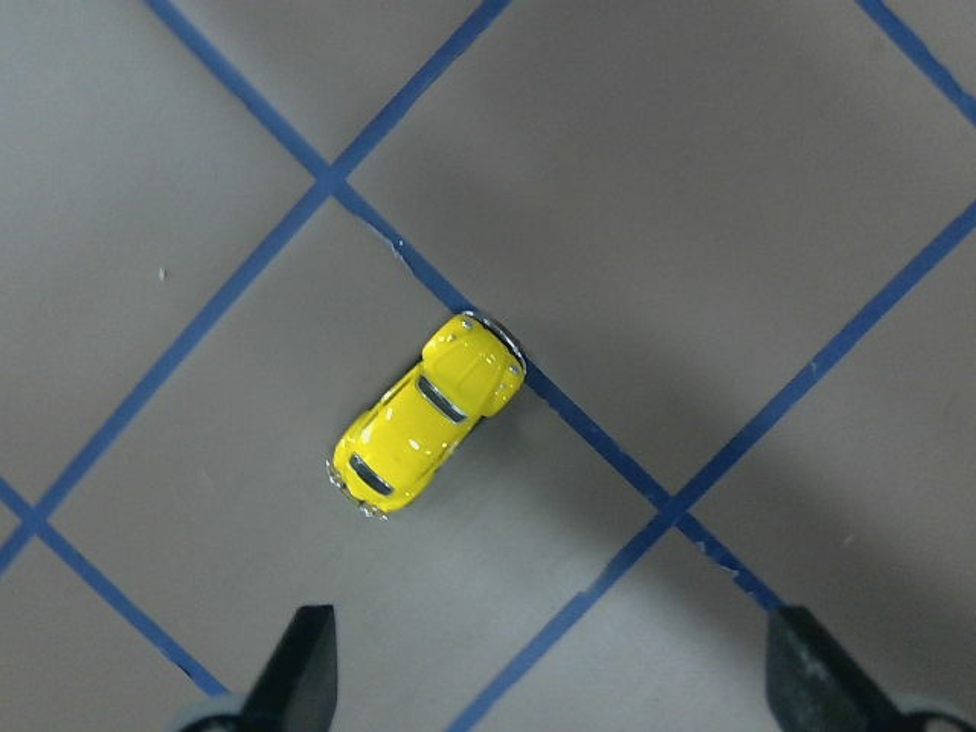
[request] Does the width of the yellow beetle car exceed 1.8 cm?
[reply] yes
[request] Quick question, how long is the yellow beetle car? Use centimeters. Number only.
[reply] 10.5
